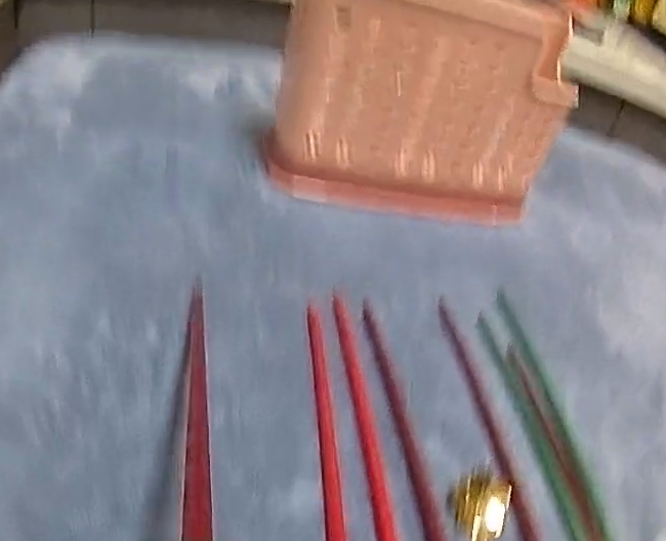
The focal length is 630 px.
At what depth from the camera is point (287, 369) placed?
285 mm

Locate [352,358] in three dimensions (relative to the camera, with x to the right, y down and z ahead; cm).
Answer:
(1.0, 4.1, 29.9)

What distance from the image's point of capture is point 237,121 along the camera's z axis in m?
0.450

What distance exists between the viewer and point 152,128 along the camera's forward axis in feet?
1.372

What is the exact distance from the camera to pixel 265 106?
0.480 meters

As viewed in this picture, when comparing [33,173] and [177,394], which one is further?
[33,173]

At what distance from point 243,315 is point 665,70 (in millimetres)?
934

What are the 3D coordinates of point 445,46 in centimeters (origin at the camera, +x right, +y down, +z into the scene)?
(6.7, -12.7, 33.9)

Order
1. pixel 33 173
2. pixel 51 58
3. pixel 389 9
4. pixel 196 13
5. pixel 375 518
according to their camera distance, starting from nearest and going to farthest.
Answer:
pixel 375 518 < pixel 389 9 < pixel 33 173 < pixel 51 58 < pixel 196 13

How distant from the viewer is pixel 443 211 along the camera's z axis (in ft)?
1.387

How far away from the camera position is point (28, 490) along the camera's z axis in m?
0.206

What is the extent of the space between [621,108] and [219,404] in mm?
800

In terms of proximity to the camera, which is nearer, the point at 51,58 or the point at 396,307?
the point at 396,307

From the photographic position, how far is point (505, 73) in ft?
1.169

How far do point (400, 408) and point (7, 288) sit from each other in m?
0.197

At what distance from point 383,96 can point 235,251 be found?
0.125 meters

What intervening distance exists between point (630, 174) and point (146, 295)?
1.686 ft

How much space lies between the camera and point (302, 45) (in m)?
0.344

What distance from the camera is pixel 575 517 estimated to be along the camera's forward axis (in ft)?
0.870

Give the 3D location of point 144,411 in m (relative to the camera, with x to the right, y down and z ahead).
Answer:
(-0.078, 0.058, 0.248)

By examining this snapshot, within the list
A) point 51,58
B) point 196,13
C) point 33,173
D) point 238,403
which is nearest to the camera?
point 238,403

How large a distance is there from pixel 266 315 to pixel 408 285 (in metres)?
0.090

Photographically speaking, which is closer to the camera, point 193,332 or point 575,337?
point 193,332
